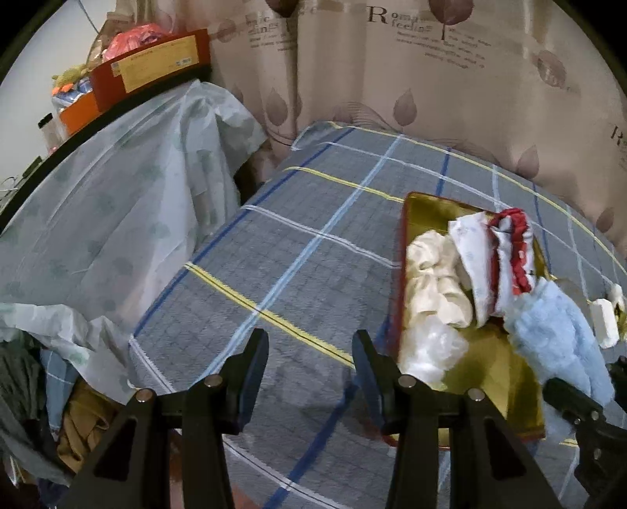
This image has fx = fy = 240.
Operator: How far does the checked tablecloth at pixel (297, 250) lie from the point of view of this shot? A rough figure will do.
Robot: around 25 centimetres
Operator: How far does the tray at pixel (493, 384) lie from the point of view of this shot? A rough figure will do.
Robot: around 15 centimetres
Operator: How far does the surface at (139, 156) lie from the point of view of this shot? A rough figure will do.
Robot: around 44 centimetres
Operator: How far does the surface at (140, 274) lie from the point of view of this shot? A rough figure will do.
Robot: around 55 centimetres
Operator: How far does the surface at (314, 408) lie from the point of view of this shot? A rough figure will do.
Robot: around 16 centimetres
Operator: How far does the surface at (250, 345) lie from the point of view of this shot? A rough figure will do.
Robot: around 10 centimetres
